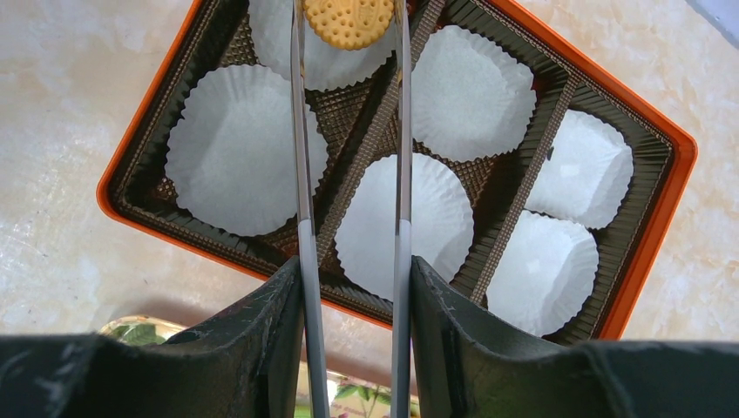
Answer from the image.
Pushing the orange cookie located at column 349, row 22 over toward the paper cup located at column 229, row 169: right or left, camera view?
left
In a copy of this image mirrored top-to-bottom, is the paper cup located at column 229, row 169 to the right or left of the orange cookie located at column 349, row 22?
left
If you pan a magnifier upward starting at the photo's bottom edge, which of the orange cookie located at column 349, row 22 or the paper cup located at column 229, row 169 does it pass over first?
the paper cup
